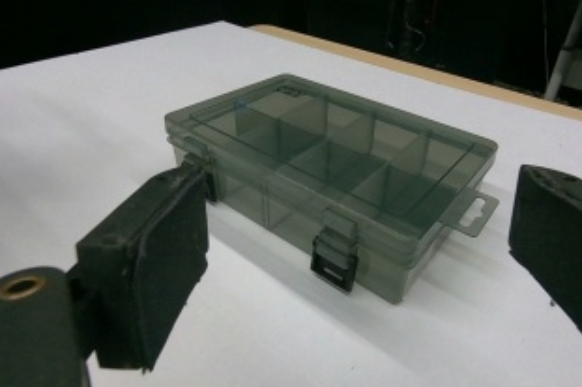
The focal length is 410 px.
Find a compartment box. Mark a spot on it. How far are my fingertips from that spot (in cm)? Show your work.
Where the fingertips would meet: at (354, 193), depth ≈ 11.2 cm
Compartment box: at (347, 172), depth ≈ 28.5 cm
Forward = object depth - fingertip depth = 28.5 - 11.2 = 17.3 cm
Right of the fingertips ≈ 0.9 cm
Down from the fingertips ≈ -0.1 cm
Distance = √(forward² + right² + down²) = √(17.3² + 0.9² + (-0.1)²) = 17.3 cm
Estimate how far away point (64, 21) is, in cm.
103.1
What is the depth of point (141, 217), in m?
0.069
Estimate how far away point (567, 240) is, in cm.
7.9
